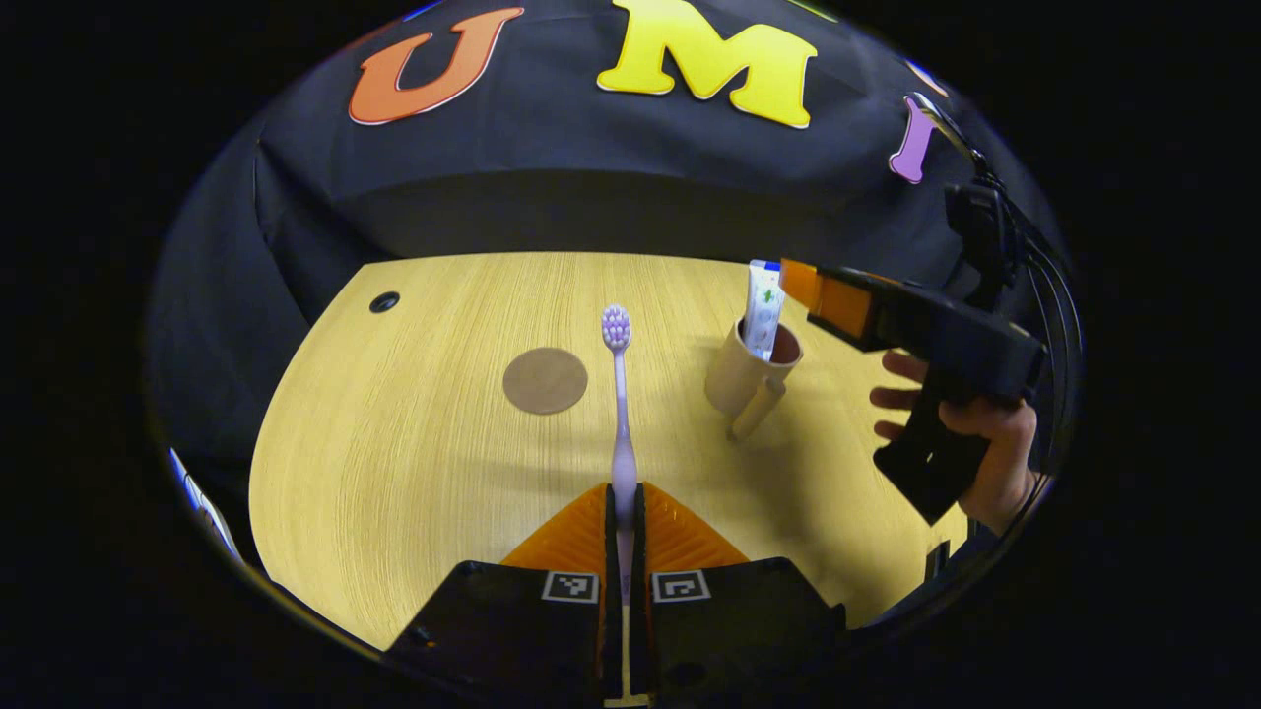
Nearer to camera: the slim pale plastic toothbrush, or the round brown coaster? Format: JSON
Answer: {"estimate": "slim pale plastic toothbrush"}
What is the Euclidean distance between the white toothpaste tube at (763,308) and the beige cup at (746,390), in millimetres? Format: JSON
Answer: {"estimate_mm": 92}
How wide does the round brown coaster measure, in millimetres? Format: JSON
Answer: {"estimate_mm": 92}
